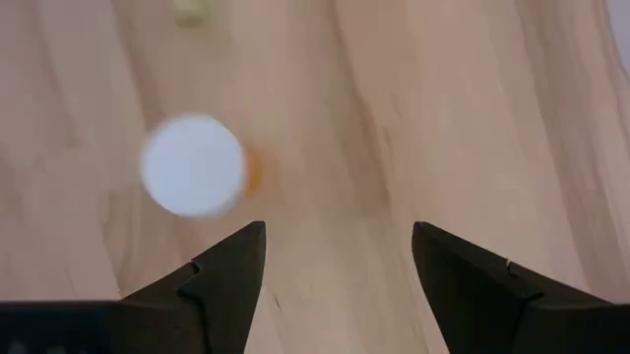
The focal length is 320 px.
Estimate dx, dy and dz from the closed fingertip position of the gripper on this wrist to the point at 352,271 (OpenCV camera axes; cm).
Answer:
(1.5, 4.1, 9.6)

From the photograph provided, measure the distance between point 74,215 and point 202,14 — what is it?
15.9 centimetres

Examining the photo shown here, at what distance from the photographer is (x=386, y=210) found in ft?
0.68

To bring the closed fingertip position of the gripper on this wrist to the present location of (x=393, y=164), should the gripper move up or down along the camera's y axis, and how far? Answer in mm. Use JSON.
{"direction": "up", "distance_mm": 28}

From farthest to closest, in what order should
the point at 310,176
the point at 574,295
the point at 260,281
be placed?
the point at 310,176 > the point at 260,281 > the point at 574,295

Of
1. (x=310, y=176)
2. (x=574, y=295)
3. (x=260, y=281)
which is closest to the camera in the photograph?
(x=574, y=295)

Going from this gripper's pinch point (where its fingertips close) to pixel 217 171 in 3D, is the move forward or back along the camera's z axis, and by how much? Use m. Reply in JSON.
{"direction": "forward", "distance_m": 0.032}

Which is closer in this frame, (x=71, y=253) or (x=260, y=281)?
(x=260, y=281)

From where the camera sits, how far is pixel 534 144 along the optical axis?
0.676 feet

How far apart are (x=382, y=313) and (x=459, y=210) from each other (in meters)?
0.08

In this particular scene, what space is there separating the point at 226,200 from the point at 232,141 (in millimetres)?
26

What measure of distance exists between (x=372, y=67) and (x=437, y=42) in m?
0.04

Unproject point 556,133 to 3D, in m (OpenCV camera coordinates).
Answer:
(0.159, -0.030, 0.206)

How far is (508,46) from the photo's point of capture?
0.676 feet

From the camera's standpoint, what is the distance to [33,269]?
8.30 inches

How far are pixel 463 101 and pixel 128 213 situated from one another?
0.761 ft

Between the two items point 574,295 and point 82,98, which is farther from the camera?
point 82,98

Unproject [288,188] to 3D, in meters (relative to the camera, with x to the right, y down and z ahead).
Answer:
(-0.015, 0.006, 0.205)

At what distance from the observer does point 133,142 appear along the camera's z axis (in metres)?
0.21

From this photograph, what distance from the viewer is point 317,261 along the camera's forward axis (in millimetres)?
205

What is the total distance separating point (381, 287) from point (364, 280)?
0.01 metres

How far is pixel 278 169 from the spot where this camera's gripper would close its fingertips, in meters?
0.10

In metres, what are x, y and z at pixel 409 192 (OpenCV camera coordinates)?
(0.063, 0.008, 0.206)

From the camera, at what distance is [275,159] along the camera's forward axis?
0.21m

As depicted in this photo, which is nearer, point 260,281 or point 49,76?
point 260,281

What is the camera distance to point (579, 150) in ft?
0.68

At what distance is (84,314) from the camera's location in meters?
0.03
